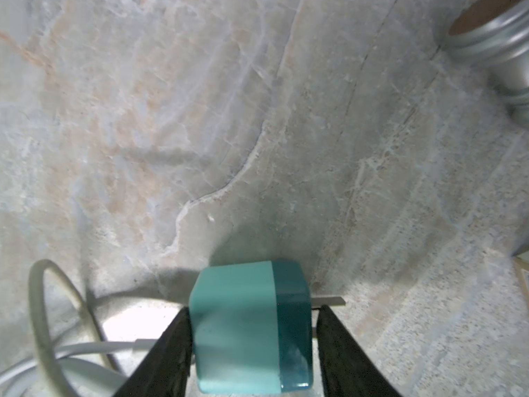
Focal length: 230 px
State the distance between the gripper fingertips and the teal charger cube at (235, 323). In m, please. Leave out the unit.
0.013
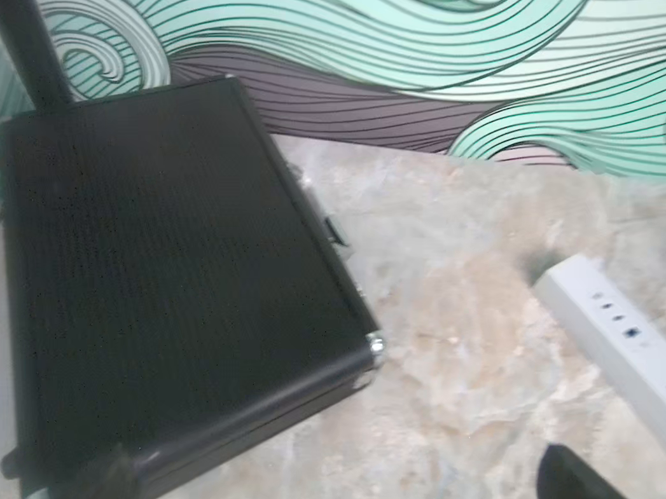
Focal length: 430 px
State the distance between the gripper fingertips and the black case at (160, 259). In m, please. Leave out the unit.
0.234
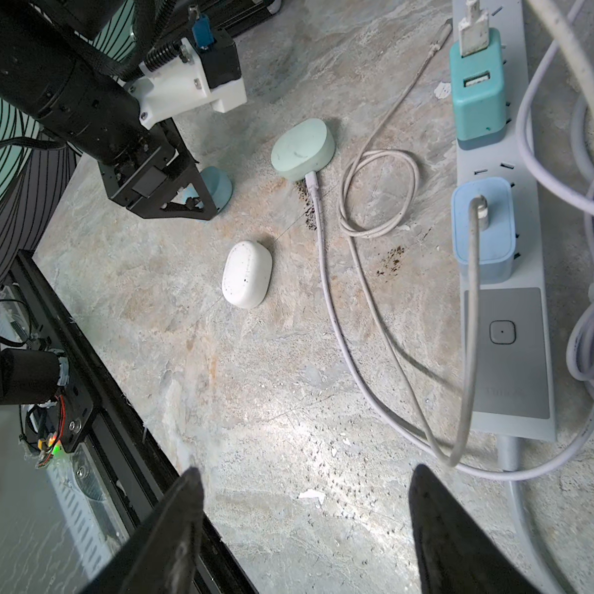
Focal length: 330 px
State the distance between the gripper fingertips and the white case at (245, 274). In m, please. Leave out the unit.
0.218
